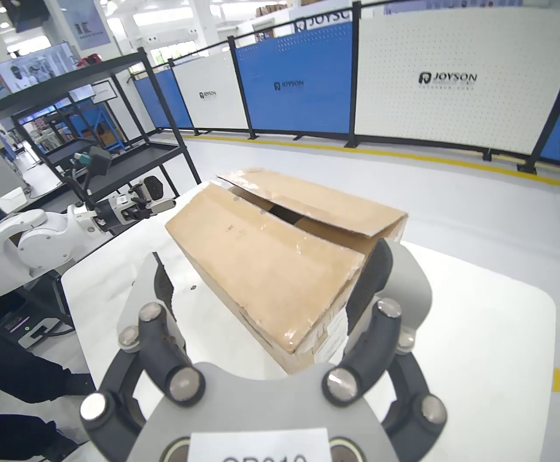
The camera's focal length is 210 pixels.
Do you think the spot at <279, 113> or the box at <262, 244> is closer to the camera?
A: the spot at <279, 113>
B: the box at <262, 244>
B: the box at <262, 244>
So how far away from us is the spot at <449, 295> in this picture?
A: 0.7 feet
B: 1.2 feet
C: 2.0 feet
B: 1.2 feet
Range to the spot at <341, 159>?
A: 7.1 feet
B: 3.5 feet
A: 7.1 feet
The spot at <264, 349> or the spot at <60, 47>: which one is nearer the camera?
A: the spot at <60, 47>
B: the spot at <264, 349>
B: the spot at <264, 349>
How far does the spot at <197, 88> lie from the point of view of this shot?
A: 9.8 feet
B: 5.5 feet
A: 9.8 feet
